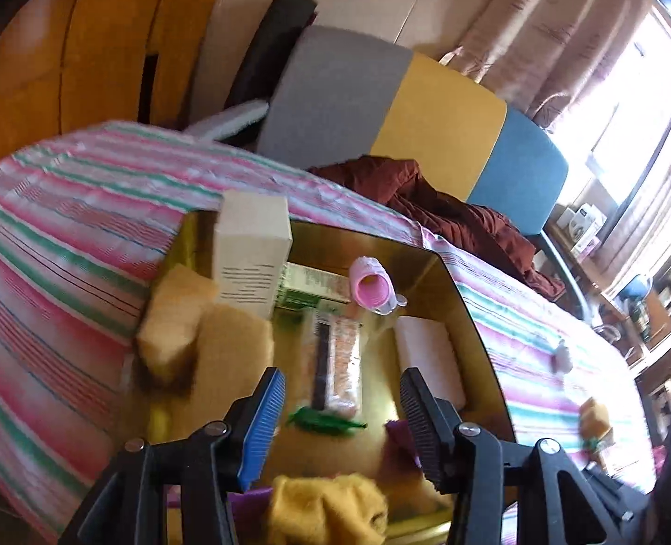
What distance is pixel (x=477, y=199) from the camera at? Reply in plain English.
The camera's distance to pixel (x=477, y=199) comes out to 92.6 cm.
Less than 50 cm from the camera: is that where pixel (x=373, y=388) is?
Yes
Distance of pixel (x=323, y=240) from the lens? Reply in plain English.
From where the picture was taken, pixel (x=323, y=240) is about 29.4 cm away.
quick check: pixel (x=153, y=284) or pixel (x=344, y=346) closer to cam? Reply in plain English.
Comparing how far pixel (x=153, y=284) and pixel (x=344, y=346) are from the camera, the nearer is pixel (x=153, y=284).
